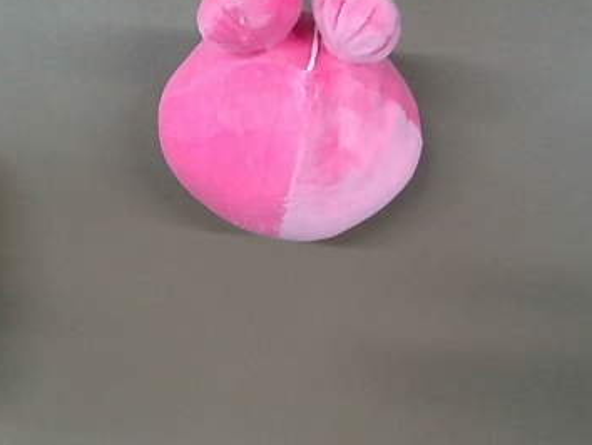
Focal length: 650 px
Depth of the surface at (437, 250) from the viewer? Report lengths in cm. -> 54.9
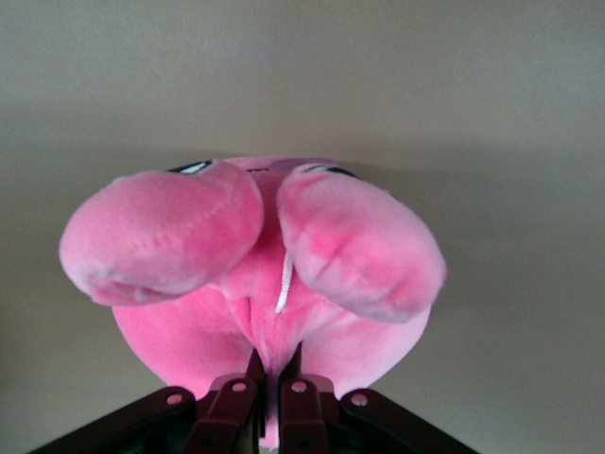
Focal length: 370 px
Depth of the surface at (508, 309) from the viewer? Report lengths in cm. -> 29.9
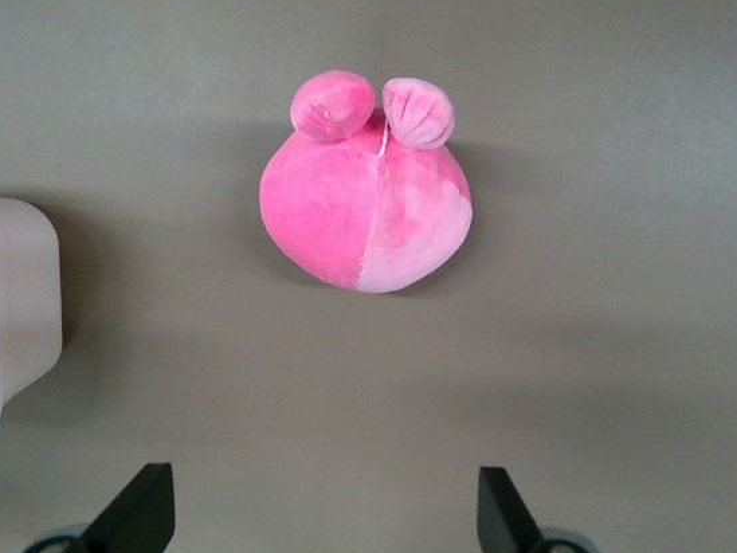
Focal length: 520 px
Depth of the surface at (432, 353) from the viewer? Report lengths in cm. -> 56.0
